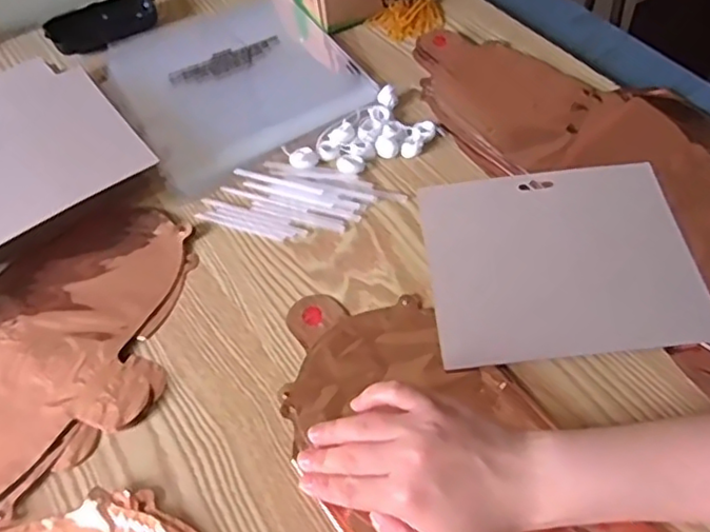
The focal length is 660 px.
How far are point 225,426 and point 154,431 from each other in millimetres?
47

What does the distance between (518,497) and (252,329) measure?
0.705 ft

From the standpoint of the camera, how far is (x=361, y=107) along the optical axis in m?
0.59

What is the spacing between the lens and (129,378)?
45.8 centimetres

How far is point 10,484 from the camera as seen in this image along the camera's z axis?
42.4 cm

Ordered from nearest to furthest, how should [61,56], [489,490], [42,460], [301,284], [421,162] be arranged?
[489,490]
[42,460]
[301,284]
[421,162]
[61,56]

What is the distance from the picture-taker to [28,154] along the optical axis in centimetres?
55.7

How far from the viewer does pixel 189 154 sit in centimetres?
58.3

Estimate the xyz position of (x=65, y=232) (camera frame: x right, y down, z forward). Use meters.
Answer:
(-0.231, -0.028, 0.533)

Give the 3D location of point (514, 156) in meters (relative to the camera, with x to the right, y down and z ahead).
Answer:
(0.136, -0.094, 0.548)

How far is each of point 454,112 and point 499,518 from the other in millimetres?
352

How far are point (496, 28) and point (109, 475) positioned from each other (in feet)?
1.75

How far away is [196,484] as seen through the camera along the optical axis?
418 mm

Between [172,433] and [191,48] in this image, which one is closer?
[172,433]

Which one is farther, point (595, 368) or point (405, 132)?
point (405, 132)

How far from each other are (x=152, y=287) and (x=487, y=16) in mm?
439

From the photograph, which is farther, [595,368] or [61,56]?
[61,56]

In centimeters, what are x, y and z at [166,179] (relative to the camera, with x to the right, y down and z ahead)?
(-16.2, -7.5, 56.6)

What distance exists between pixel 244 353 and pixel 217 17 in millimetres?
406

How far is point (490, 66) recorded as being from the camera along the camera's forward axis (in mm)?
613

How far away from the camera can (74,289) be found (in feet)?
1.65

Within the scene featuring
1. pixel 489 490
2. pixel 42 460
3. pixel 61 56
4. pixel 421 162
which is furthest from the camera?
pixel 61 56

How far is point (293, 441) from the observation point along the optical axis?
426 millimetres
